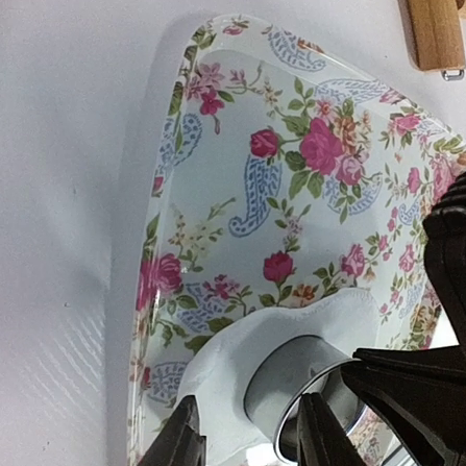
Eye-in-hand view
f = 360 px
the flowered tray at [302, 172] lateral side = right
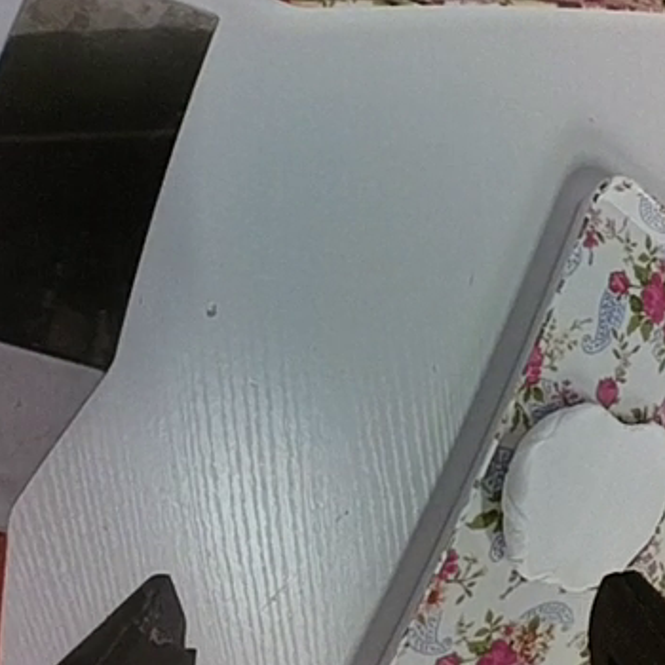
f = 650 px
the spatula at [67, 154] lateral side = left
